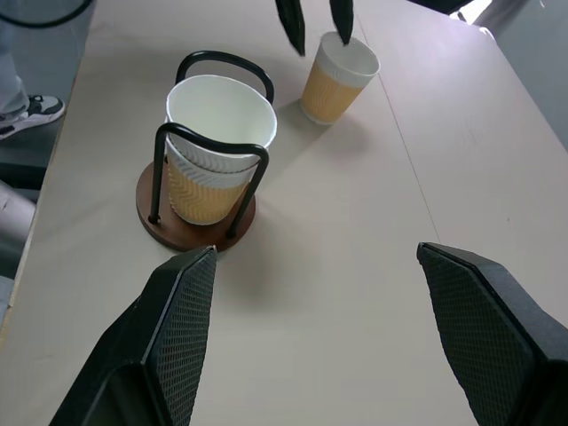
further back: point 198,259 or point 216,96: point 216,96
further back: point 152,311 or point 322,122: point 322,122
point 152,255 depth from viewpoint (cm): 27.2
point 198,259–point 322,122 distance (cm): 35.7
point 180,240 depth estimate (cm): 27.8
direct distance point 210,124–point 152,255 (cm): 11.1
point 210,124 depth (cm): 24.7
